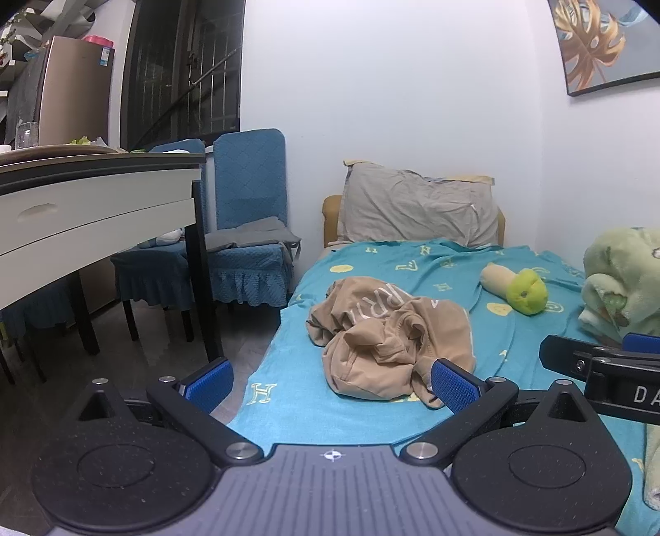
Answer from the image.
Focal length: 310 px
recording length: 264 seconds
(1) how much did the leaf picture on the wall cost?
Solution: i can't tell its price from the photo.
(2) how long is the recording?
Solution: 264 seconds
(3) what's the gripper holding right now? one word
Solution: nothing
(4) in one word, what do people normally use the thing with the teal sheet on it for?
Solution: sleeping
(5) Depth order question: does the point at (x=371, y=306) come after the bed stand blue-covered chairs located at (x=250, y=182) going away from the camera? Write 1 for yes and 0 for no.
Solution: 0
